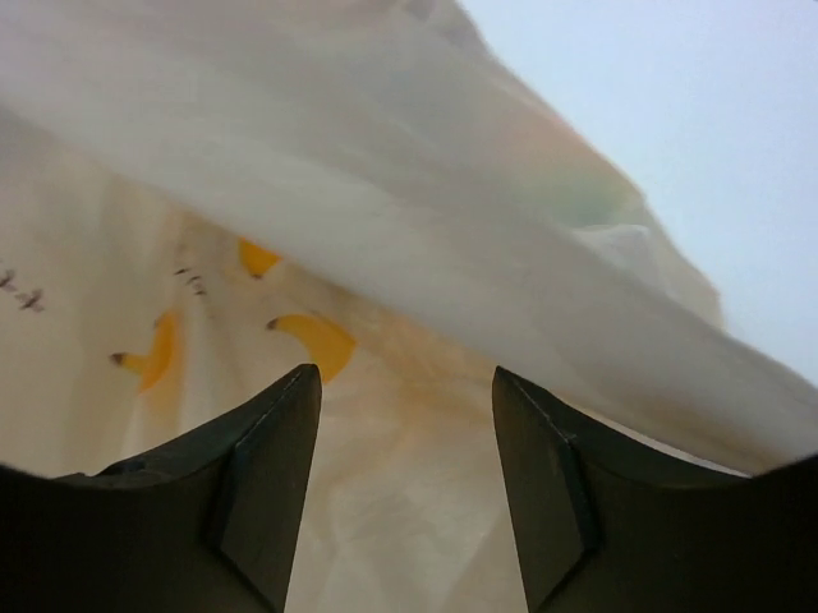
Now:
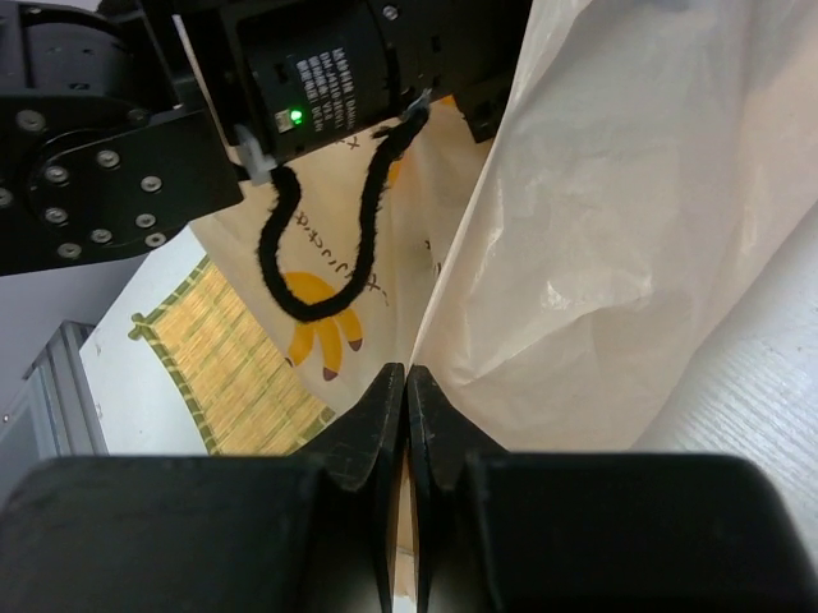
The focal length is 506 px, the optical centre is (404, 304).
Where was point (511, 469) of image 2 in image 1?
on the gripper
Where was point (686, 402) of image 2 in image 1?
out of view
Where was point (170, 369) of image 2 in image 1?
out of view
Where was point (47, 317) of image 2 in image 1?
out of view
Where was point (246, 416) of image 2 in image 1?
out of view
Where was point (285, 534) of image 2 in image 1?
on the gripper
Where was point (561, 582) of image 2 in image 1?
on the gripper
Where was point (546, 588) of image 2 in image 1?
on the gripper
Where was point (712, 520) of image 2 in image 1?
on the gripper
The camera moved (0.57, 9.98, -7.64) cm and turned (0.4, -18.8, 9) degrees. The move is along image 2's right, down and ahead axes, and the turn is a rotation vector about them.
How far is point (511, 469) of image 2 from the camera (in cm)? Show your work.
Match in image 1: it moves with the camera, so can't triangulate
Depth by eye ≈ 3.2 cm
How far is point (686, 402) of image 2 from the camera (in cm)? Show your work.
Match in image 1: out of view, so can't triangulate
Depth by eye ≈ 22.1 cm
